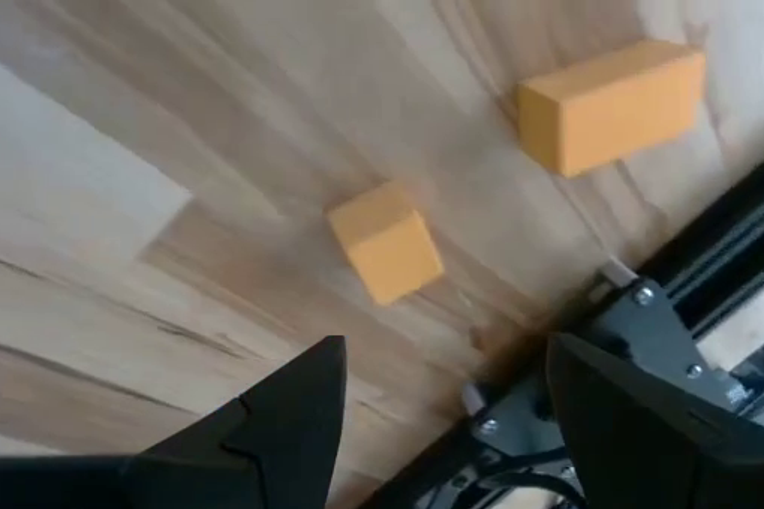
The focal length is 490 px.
### A cursor meant for the orange cube at x=385, y=243 was placed on the black frame rail at x=751, y=219 by mistake. Which direction, as seen in this photo, corrects it: left or right?
left

### If this photo were mirrored horizontally, which would appear on the left, the black frame rail at x=751, y=219 or the orange cube at x=385, y=243?
the black frame rail

### Would the test x < width / 2 evaluate to true for the longer orange block at x=611, y=105?
no

### With only the camera's flash as light, would the longer orange block at x=611, y=105 receive less flash light than the black frame rail at x=751, y=219?
no

### Moving straight from the camera at a steady speed, which of the black frame rail at x=751, y=219 or the longer orange block at x=611, y=105 would be reached sooner?
the longer orange block

